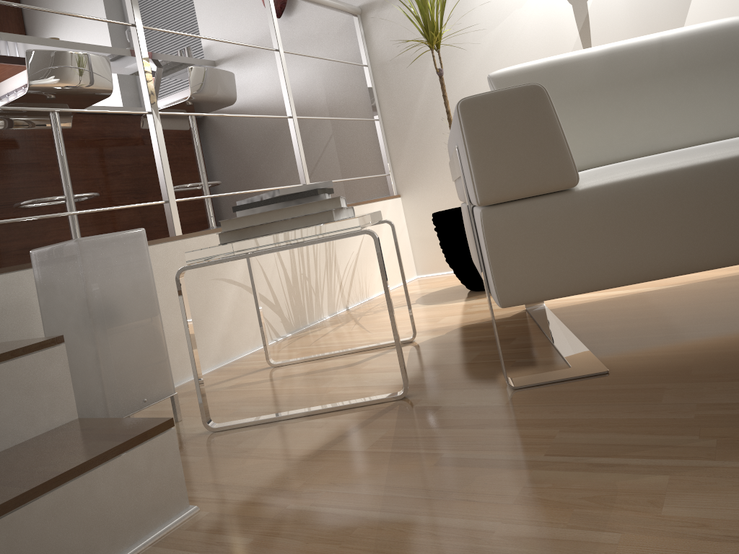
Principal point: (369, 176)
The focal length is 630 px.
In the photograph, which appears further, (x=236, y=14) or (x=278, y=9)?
(x=236, y=14)

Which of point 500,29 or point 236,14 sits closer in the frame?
point 500,29

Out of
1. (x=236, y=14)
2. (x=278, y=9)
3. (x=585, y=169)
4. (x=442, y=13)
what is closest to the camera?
(x=585, y=169)

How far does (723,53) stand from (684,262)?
0.89 metres

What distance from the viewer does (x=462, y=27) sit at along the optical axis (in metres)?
3.14

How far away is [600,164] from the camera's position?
1706mm

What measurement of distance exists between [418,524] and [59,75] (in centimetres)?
236

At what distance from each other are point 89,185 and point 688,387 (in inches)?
117

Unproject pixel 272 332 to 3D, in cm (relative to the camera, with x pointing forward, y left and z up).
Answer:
(233, 36, -58)

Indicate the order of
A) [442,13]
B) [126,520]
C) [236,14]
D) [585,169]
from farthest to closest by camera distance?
[236,14] → [442,13] → [585,169] → [126,520]

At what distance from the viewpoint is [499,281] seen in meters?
1.13

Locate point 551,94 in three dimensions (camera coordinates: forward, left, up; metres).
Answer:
(1.76, -0.51, 0.23)

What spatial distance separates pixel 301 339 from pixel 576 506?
1.59 m

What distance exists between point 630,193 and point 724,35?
914mm

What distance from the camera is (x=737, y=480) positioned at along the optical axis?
77 centimetres

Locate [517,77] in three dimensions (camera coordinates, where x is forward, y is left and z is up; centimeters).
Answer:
(180, -42, 28)

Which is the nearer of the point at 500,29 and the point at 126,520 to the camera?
the point at 126,520

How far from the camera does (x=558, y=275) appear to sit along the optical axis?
112 cm

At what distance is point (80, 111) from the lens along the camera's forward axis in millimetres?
1866

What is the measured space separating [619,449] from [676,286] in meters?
1.13

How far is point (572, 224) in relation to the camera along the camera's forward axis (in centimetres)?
112

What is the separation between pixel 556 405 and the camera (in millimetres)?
1135

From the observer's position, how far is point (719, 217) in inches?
43.0
